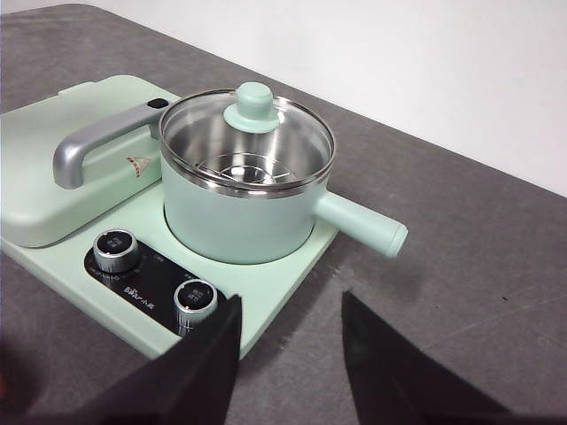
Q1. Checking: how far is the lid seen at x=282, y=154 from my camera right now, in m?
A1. It's about 0.40 m away.

